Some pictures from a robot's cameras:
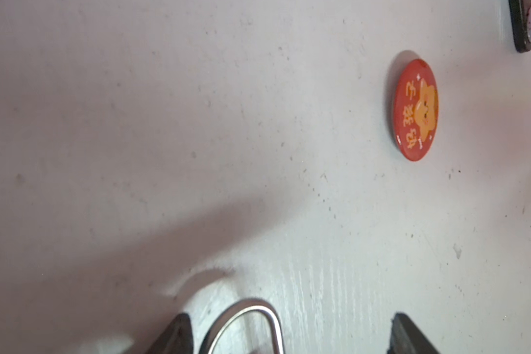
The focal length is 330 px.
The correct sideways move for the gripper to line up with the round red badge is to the right.
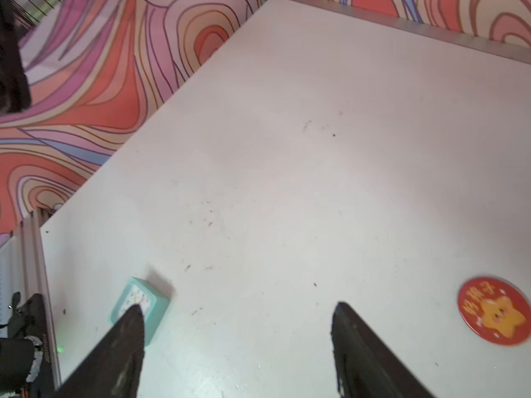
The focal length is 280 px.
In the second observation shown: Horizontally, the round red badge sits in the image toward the right.
